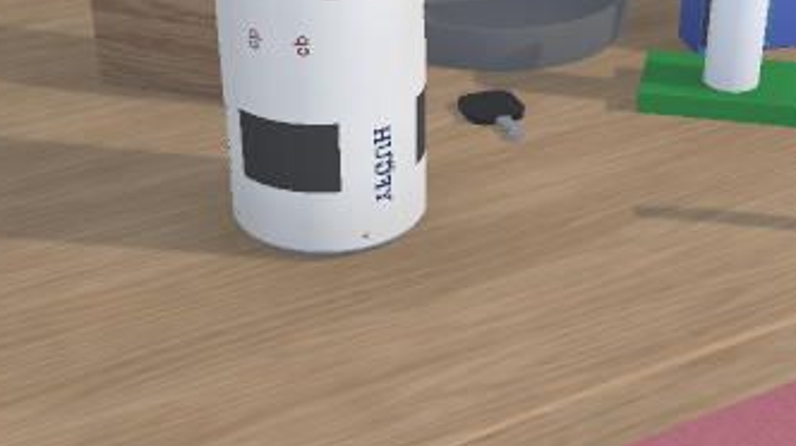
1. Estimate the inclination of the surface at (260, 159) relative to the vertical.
Approx. 0°.
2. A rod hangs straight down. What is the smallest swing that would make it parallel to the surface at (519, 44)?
Approx. 4°.
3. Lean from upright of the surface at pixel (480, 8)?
Approx. 90°.
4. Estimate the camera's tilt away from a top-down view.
Approx. 60°.
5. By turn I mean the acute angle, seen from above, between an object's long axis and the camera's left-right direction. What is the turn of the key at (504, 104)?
Approx. 72°.
